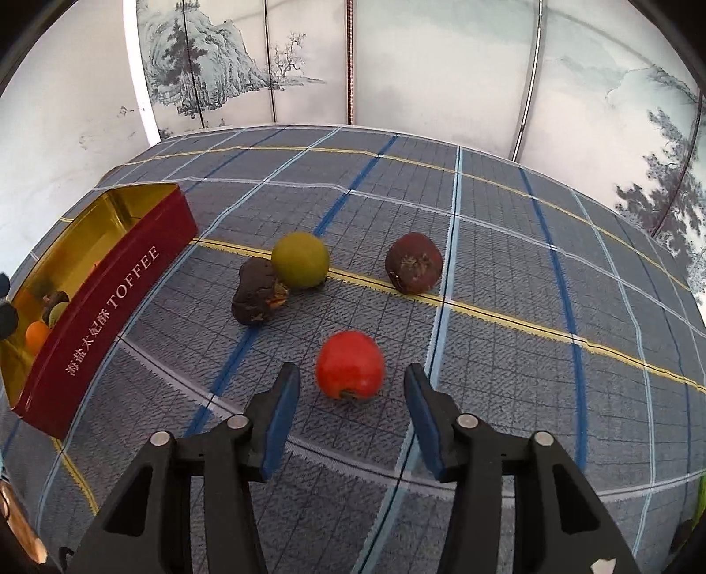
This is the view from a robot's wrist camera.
The scene depth at the spot at [172, 108] is 1.01 m.
The depth of the spot at [149, 311] is 0.16 m.
A straight line from the spot at [427, 102] to the spot at [138, 286] would be 0.76 m long.
Comparing how far the spot at [415, 456] and the spot at [293, 126] are from the camera, the nearer is the spot at [415, 456].
The direct distance between the spot at [149, 311] and the spot at [172, 108] works out to 1.64 m.
